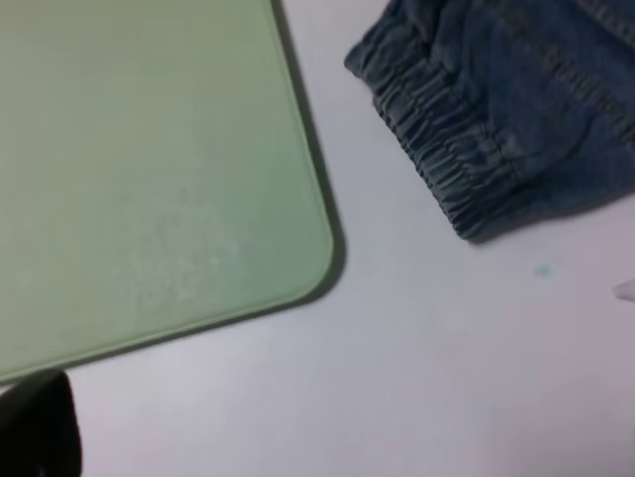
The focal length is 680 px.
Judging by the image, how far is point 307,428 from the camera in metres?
0.35

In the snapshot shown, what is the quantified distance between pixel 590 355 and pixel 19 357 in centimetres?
30.4

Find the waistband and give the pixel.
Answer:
(447, 162)

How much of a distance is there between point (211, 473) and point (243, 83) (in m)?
0.21

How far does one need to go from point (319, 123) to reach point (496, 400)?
0.17 meters

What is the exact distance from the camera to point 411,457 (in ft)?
1.12

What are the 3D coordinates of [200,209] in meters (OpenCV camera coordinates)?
(-0.065, -0.016, 0.380)

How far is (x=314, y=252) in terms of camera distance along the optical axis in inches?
14.31

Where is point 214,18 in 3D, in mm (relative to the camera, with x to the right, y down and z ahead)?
(-60, -128, 397)

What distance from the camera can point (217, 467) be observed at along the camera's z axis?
13.67 inches

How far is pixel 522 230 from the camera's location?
1.165 ft

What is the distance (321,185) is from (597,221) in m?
0.14

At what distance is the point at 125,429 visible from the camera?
0.35 metres

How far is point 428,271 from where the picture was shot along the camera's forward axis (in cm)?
35.2

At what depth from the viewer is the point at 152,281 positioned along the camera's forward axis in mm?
378
